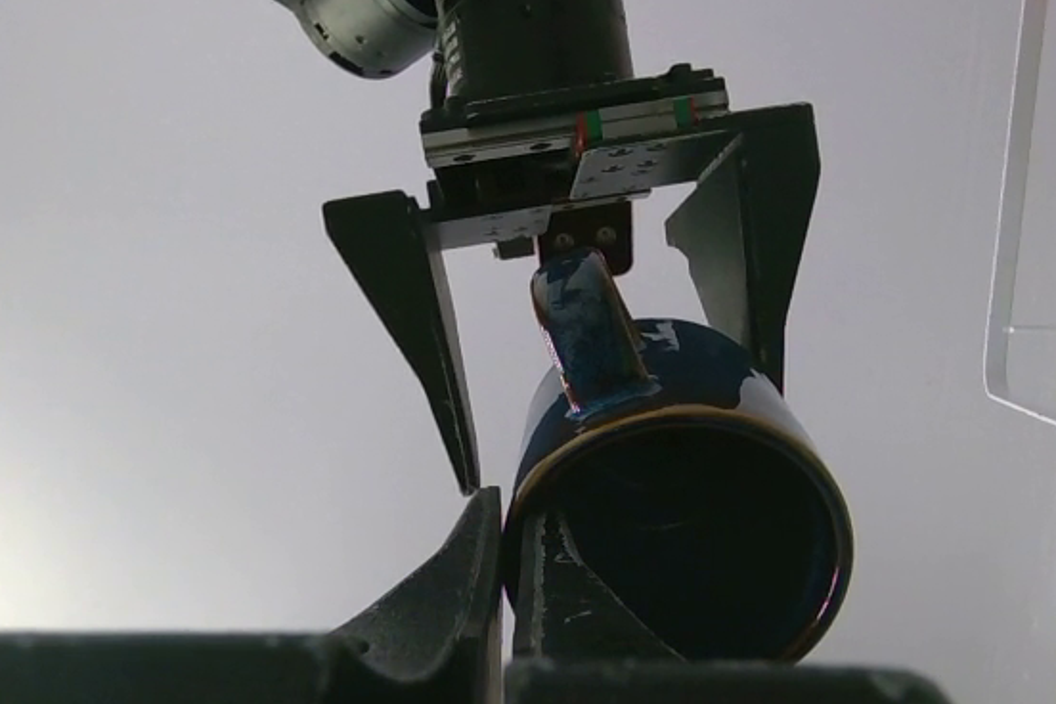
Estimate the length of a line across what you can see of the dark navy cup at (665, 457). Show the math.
True size ≈ 5.6 cm
Endpoints: (524, 442), (830, 476)
Apparent size = √((830 - 524)² + (476 - 442)²) = 308 px
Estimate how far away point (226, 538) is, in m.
0.686
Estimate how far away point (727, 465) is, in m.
0.160
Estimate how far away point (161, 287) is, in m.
0.637
